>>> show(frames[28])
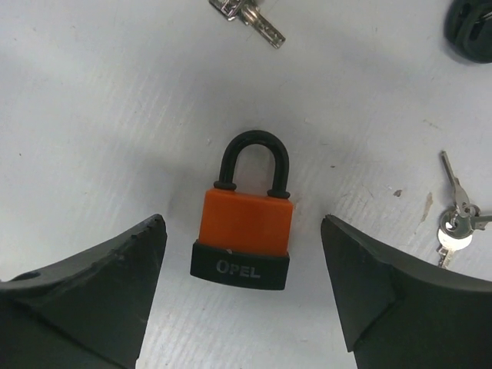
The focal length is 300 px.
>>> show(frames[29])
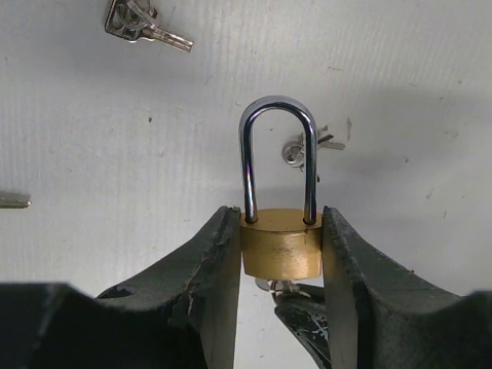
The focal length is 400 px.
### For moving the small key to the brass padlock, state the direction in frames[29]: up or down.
Down

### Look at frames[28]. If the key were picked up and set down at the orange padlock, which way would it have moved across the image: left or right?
Left

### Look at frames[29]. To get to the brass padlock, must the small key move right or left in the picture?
Right

